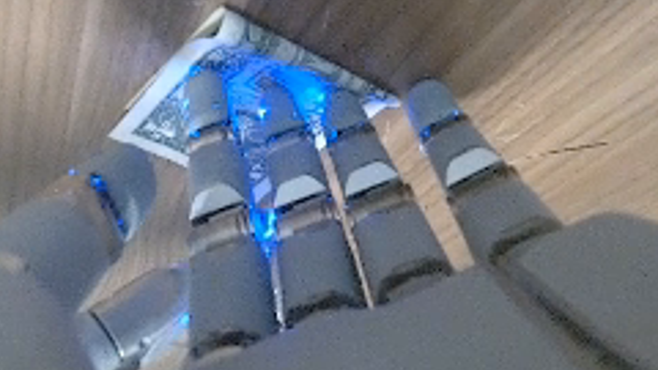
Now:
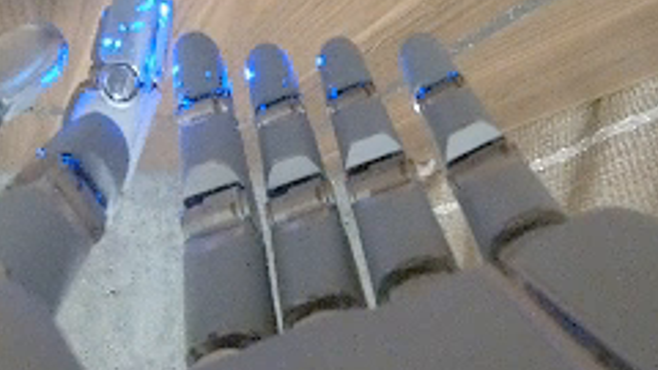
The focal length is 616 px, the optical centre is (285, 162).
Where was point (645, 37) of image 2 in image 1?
out of view
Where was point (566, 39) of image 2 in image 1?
out of view
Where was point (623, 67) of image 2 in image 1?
out of view
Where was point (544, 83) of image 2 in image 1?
out of view
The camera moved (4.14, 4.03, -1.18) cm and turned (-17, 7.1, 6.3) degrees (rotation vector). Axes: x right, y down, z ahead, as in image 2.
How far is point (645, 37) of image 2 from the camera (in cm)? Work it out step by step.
Match in image 1: out of view, so can't triangulate
Estimated depth ~ 47.9 cm
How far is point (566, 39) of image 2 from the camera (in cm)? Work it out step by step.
Match in image 1: out of view, so can't triangulate
Estimated depth ~ 47.1 cm
